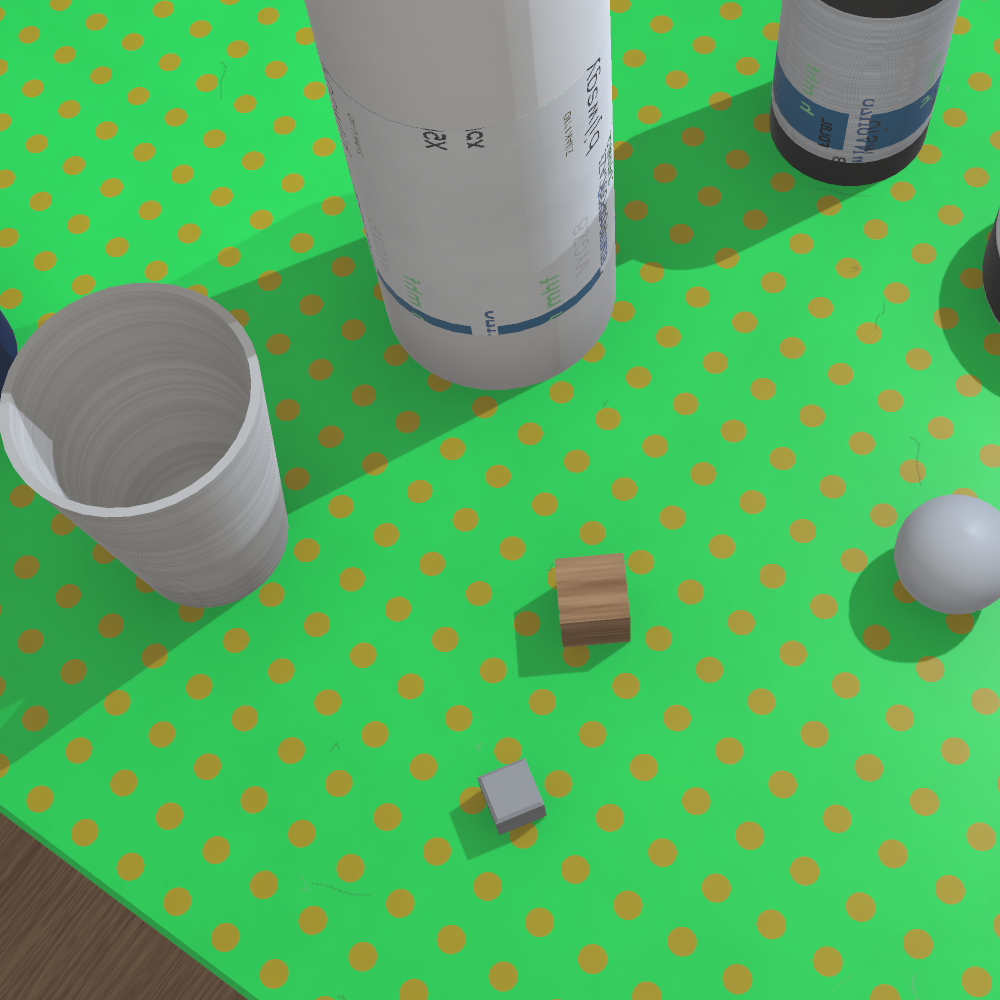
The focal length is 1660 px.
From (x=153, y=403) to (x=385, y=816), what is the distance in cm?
16.0

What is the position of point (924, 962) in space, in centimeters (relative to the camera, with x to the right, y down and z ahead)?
(13.2, 14.4, 51.8)

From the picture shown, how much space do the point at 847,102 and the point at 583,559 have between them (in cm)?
19.2

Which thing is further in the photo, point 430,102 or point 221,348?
point 221,348

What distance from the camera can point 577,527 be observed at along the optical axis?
23.15 inches

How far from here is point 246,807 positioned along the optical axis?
555 millimetres

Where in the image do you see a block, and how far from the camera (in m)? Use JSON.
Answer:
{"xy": [512, 796], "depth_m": 0.532}

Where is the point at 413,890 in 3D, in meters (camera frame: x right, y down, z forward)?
(-0.028, 0.127, 0.539)

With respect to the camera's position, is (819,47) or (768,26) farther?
(768,26)

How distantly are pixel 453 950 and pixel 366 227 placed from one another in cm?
24.0

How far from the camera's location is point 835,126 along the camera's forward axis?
608 mm

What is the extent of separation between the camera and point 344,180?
65.8 centimetres

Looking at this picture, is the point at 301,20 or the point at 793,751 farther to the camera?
the point at 301,20

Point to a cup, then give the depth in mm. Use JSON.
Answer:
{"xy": [148, 434], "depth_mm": 578}

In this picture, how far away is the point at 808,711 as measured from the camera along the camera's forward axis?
0.554 m

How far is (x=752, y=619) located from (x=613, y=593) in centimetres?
5.3

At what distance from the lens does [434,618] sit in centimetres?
57.8

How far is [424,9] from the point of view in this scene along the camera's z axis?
0.428 meters

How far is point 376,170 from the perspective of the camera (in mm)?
508
